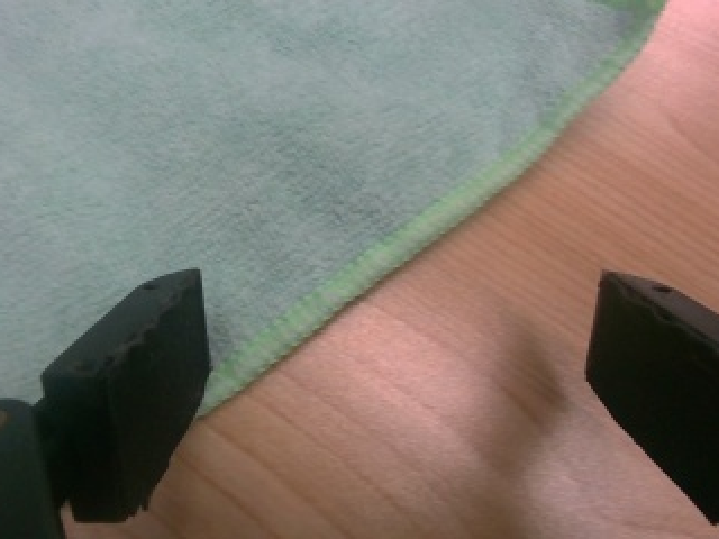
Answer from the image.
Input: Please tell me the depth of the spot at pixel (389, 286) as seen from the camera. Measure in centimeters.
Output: 11.2 centimeters
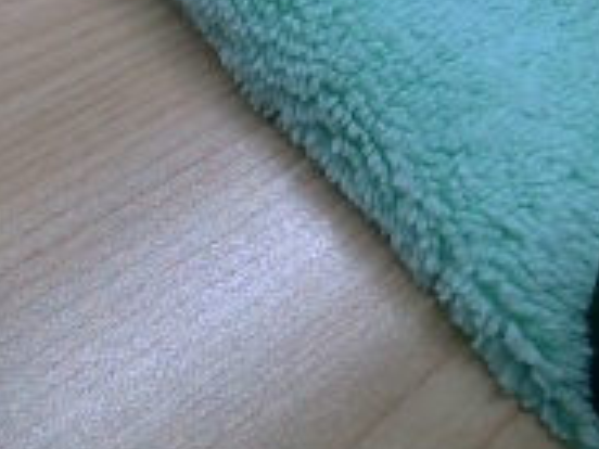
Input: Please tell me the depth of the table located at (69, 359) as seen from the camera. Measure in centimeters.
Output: 9.2 centimeters
